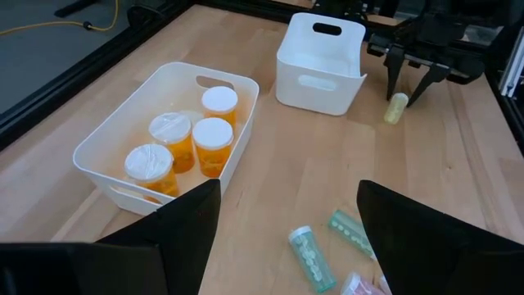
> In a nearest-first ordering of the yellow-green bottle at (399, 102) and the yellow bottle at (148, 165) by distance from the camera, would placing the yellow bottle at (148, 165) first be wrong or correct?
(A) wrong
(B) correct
(B)
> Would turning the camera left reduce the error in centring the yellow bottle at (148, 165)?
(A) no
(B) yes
(B)
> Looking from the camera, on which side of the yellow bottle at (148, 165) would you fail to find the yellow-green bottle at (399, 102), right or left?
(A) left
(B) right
(A)
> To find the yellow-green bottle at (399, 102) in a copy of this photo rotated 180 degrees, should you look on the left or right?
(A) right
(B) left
(B)
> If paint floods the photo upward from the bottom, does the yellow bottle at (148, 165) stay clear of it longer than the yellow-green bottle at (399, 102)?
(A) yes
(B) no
(B)
